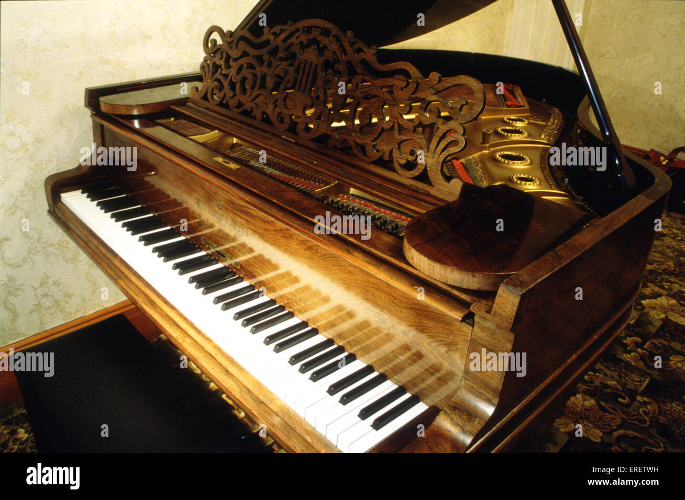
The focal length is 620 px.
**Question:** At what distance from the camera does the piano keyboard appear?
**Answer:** About 4.4 ft from the camera.

